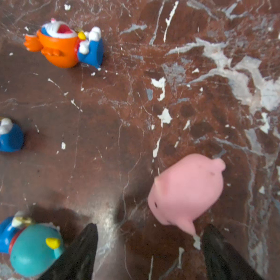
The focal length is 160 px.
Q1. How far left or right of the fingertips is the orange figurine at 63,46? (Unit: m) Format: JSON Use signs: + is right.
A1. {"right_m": -0.056}

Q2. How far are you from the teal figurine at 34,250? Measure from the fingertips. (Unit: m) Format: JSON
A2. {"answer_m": 0.071}

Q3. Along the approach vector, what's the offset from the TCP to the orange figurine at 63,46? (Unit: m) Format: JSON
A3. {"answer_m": 0.062}

